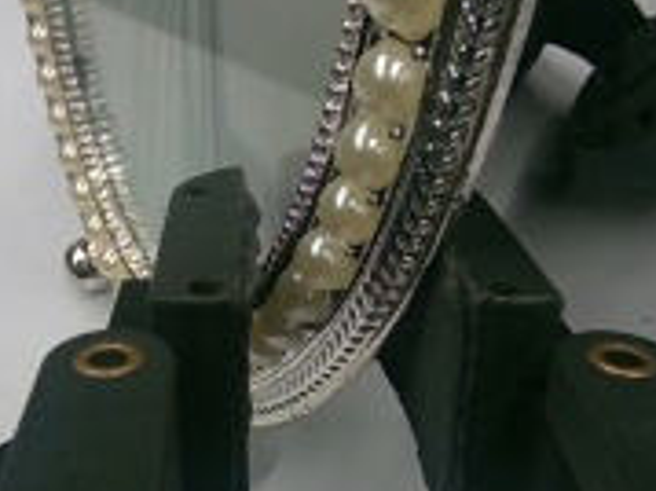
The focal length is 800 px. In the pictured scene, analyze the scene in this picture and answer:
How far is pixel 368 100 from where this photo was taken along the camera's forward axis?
0.079 m

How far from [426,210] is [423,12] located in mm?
20

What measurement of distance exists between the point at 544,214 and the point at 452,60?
0.102m

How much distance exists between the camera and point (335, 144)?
83mm

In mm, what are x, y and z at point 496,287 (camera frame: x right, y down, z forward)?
(16, 4, 80)

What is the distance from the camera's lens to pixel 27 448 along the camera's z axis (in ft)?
0.202

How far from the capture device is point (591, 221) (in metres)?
0.167

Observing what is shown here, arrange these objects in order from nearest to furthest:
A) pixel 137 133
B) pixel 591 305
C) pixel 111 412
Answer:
1. pixel 111 412
2. pixel 137 133
3. pixel 591 305

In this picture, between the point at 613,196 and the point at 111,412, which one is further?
the point at 613,196

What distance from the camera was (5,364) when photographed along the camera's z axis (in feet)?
0.556

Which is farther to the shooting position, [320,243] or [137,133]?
[137,133]

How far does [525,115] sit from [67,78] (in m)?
0.106

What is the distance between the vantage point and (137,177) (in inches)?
5.30

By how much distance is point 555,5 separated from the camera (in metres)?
0.156

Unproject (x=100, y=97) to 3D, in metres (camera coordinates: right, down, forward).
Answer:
(-0.038, -0.025, 0.131)

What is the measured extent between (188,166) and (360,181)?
0.051m

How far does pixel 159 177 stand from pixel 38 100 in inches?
4.58

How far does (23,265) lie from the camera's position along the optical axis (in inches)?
7.36

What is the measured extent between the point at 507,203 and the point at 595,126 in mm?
35

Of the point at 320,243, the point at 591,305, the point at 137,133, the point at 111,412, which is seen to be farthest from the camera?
the point at 591,305

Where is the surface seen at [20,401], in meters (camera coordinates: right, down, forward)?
(-0.065, 0.033, 0.162)

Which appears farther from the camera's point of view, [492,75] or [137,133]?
[137,133]

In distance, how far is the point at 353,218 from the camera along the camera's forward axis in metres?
0.085
